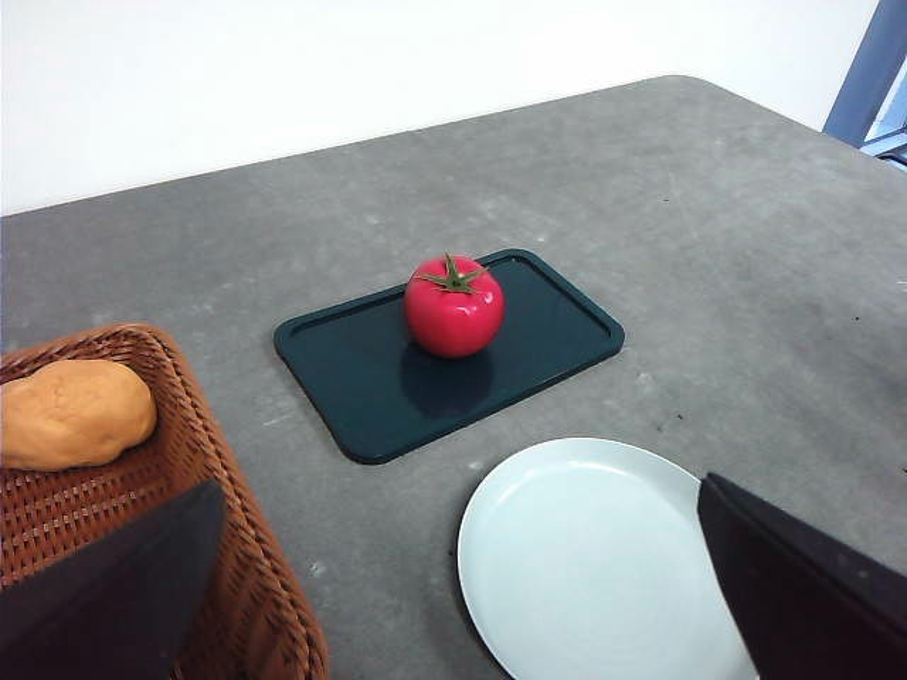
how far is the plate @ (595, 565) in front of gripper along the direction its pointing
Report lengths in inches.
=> Approx. 8.7 in
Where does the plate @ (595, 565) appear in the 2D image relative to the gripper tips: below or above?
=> Below
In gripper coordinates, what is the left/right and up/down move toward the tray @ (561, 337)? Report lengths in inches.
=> Right 3.3 in; down 4.8 in
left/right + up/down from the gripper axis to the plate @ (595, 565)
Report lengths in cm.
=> Right 8.0 cm; down 20.0 cm
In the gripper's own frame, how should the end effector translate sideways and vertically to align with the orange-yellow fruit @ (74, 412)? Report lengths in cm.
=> Left 22.5 cm; down 9.8 cm
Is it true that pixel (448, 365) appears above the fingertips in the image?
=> Yes
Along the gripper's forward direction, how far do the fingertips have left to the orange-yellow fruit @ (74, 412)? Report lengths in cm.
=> Approx. 22.9 cm
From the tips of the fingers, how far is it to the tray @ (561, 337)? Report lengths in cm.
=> Approx. 44.5 cm
